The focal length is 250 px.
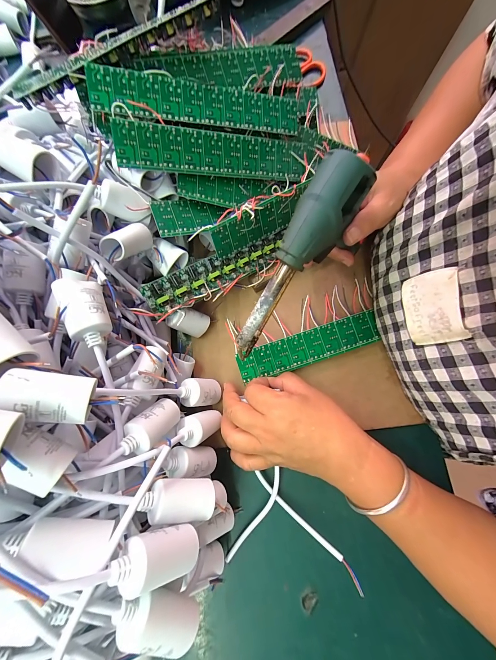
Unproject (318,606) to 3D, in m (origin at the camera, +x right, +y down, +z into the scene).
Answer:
(0.071, 0.277, 0.248)

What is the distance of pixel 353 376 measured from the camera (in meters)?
0.295

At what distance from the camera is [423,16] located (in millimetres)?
566

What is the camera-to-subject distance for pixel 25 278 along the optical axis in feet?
0.681

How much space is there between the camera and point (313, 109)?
0.302 m

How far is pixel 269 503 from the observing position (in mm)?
258

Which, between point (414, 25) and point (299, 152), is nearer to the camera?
point (299, 152)

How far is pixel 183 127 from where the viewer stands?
0.241 metres

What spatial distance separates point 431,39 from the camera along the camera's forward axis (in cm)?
61.2

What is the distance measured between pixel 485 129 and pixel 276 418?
0.266 meters

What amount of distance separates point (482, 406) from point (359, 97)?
90.3 centimetres

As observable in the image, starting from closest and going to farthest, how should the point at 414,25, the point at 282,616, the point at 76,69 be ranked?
the point at 76,69, the point at 282,616, the point at 414,25

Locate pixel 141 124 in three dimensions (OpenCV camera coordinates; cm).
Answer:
(-9.8, -18.9, 22.8)

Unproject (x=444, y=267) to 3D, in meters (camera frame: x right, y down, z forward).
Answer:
(0.155, -0.049, 0.195)

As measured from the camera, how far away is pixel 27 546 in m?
0.132

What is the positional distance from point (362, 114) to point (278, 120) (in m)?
0.709

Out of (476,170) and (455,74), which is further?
(455,74)

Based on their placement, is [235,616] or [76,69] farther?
[235,616]

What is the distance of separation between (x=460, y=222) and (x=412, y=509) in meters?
0.222

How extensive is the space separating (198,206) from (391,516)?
13.40 inches

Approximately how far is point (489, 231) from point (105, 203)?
31.4 cm

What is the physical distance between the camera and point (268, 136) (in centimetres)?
26.8

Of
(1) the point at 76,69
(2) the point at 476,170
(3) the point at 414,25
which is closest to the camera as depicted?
(2) the point at 476,170
